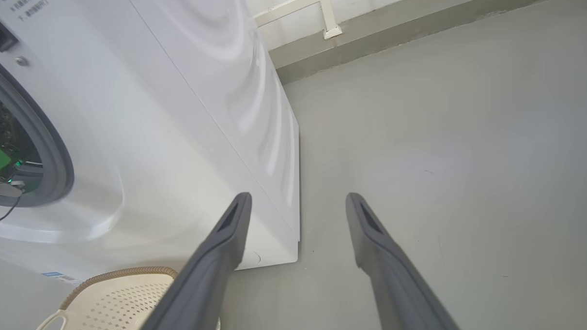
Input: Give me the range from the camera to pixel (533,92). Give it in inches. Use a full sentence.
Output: Pixel (533,92) has a depth from the camera of 18.7 inches.
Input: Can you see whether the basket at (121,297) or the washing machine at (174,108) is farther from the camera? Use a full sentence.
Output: Of the basket at (121,297) and the washing machine at (174,108), the more distant from the viewpoint is the basket.
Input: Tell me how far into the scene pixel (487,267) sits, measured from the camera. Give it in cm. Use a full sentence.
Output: The z-distance from the camera to pixel (487,267) is 32.3 centimeters.
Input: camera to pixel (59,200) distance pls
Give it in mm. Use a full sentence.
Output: The estimated depth of pixel (59,200) from the camera is 304 millimeters.
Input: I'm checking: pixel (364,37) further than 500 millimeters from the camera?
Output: Yes.
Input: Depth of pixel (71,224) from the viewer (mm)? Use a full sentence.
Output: From the lens, pixel (71,224) is about 342 millimeters away.
